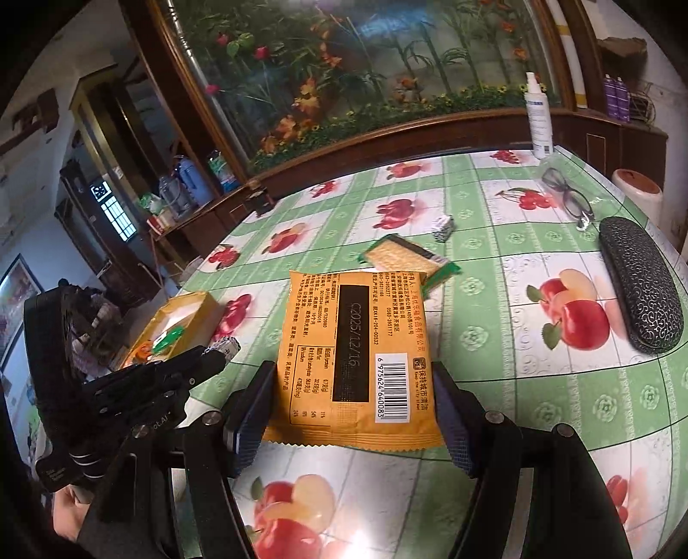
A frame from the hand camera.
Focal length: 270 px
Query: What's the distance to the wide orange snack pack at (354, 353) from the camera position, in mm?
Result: Around 113mm.
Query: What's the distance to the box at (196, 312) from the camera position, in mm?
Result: Around 309mm.
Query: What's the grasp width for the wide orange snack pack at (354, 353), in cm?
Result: I'd put it at 6.6cm.
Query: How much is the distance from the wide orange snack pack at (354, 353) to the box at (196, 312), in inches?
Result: I'd say 11.2in.
